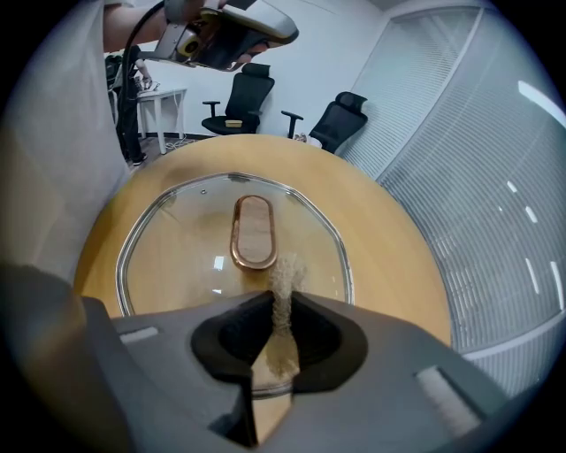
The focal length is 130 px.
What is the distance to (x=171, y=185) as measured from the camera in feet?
0.580

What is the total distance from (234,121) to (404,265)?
162.2 centimetres

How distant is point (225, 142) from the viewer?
0.307m

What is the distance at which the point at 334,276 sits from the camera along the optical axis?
18.2 centimetres

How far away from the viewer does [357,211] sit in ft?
1.045

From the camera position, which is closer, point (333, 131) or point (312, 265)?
point (312, 265)

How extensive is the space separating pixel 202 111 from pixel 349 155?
1.932 metres

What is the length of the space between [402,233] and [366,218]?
195mm

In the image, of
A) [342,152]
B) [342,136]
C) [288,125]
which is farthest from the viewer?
[288,125]

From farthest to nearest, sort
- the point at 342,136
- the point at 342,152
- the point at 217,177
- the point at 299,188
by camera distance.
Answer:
the point at 342,152 > the point at 342,136 > the point at 299,188 > the point at 217,177

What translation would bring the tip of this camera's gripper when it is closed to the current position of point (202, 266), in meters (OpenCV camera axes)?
(-0.085, -0.007, 0.026)

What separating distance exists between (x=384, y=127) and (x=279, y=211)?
113.4cm

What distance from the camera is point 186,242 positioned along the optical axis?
140 millimetres

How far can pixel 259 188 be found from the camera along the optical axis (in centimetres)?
23.5

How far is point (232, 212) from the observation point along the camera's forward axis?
0.614 feet

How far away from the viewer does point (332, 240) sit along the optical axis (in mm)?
221

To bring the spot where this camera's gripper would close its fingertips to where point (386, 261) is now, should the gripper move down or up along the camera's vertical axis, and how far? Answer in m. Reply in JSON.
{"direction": "down", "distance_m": 0.025}

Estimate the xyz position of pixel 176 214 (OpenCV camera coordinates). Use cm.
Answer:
(-14.8, -1.5, 15.4)

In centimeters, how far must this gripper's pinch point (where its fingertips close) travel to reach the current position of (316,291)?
7.9

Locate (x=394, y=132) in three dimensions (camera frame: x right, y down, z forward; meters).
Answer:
(0.745, -0.630, 0.634)

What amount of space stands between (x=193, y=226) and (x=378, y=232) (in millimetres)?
390

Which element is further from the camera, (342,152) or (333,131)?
(342,152)

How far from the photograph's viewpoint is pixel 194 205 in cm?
17.2

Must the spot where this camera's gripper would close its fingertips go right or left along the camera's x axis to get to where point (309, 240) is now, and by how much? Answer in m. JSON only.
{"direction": "right", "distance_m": 0.047}

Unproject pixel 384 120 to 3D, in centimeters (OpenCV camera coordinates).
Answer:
(75.1, -79.0, 70.7)

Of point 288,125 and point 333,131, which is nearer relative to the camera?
point 333,131

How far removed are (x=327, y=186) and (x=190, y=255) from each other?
1.082 feet
